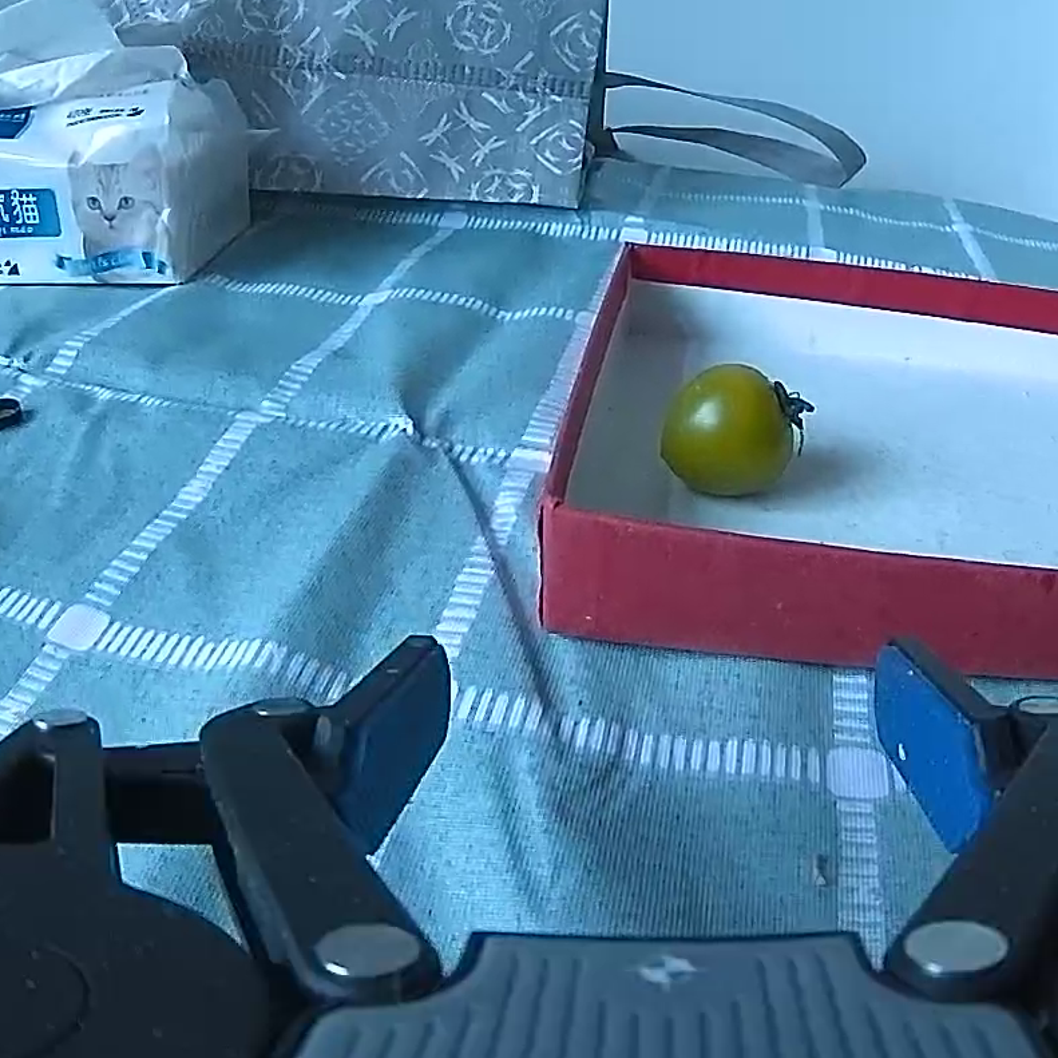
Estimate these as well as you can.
Nudge the tissue pack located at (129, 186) a little rightward in the picture: are the green tomato located at (730, 427) and the tissue pack then closer together or further apart?
Answer:
closer together
If a label said the green tomato located at (730, 427) is longer than the tissue pack, would the label be inaccurate?
Answer:
yes
Along the image's horizontal, which way should someone push the green tomato located at (730, 427) to move it toward the tissue pack, right or left?
Answer:
left
The tissue pack is smaller than the green tomato located at (730, 427) in real life: false or true?
Answer:
false
